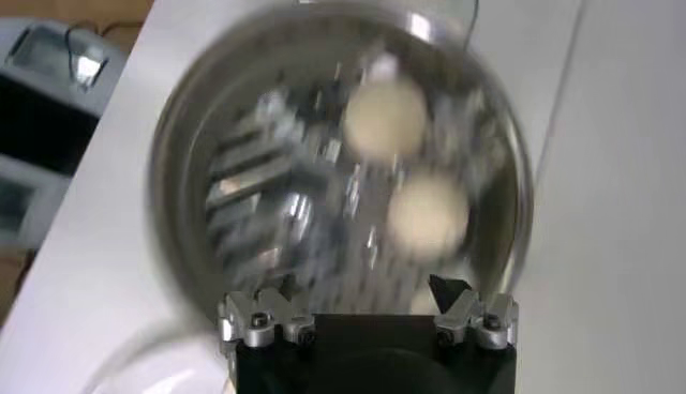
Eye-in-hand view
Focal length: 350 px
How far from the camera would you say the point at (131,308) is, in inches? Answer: 17
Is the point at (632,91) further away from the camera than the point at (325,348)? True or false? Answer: True
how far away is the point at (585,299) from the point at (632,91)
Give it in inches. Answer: 10
